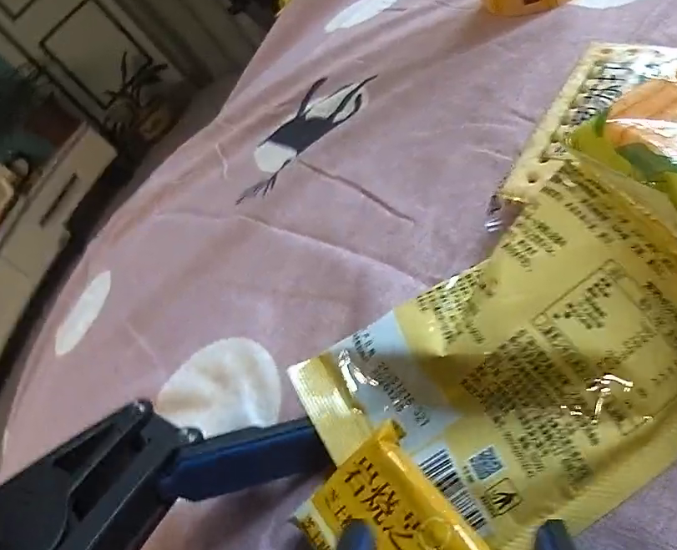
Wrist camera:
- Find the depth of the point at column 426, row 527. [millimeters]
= 107
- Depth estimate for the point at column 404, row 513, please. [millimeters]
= 112
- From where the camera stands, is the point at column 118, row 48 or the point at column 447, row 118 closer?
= point at column 447, row 118
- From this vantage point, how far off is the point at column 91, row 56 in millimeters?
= 1930
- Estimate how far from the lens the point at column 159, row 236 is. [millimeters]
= 323
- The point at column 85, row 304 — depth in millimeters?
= 347
